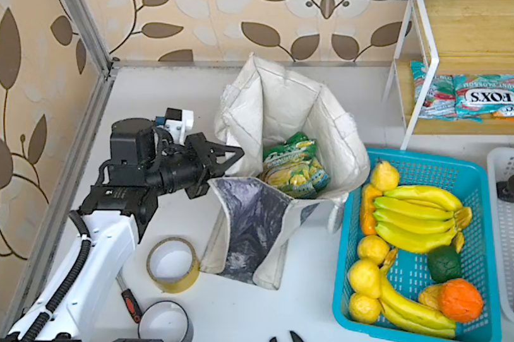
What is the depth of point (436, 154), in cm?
107.3
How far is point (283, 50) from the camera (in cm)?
123.8
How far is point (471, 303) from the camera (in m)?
0.755
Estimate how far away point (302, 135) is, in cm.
100.5
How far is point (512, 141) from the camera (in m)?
1.081
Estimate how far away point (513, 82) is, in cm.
90.5
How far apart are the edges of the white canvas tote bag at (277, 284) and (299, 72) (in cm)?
40.2
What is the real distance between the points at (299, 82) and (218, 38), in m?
0.431
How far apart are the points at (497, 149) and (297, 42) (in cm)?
55.5
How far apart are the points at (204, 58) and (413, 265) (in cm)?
73.8
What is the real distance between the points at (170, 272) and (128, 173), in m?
0.338
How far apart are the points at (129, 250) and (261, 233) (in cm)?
27.9
